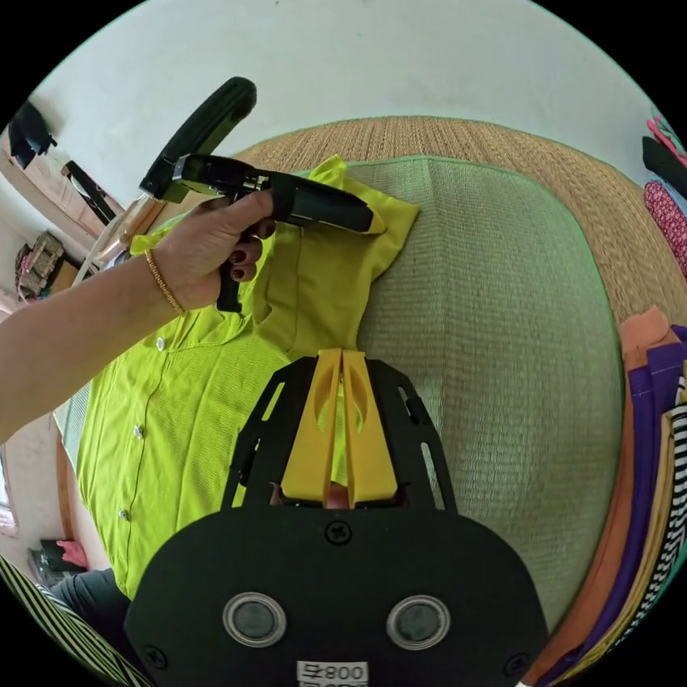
pixel (179,436) distance from viewpoint (centimetres): 26
pixel (498,472) distance from pixel (211,451) (centimetres): 33
shirt position in the image: (183,400)
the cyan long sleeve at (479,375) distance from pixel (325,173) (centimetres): no cyan long sleeve visible
